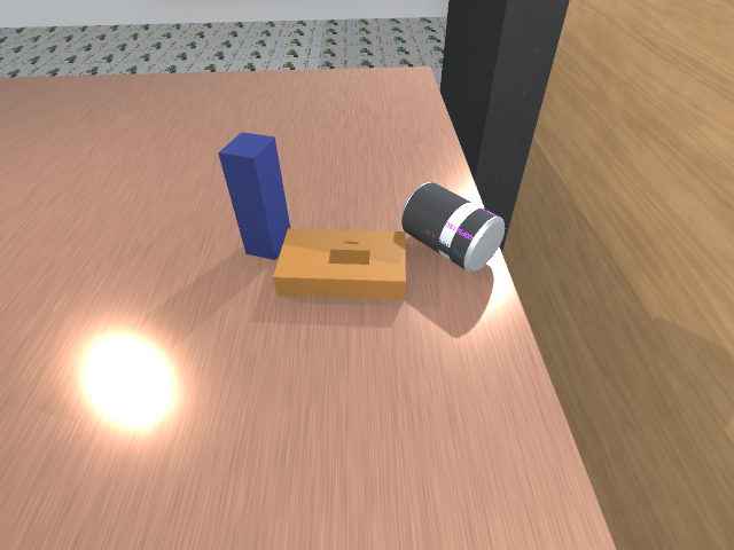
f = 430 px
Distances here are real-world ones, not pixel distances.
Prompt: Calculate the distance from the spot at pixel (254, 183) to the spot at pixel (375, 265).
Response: around 0.163 m

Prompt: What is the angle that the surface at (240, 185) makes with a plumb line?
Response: around 0 deg

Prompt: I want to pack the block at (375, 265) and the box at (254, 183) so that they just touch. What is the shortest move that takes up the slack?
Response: around 0.007 m

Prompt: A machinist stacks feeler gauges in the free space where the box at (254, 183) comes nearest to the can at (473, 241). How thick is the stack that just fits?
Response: around 0.147 m

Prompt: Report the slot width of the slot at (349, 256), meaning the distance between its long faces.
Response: around 0.025 m

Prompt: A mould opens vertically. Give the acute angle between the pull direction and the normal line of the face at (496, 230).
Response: around 90 deg

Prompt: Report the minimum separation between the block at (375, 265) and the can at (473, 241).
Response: around 0.007 m

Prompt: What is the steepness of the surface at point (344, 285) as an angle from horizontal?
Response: around 89 deg

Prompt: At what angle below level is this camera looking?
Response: around 44 deg

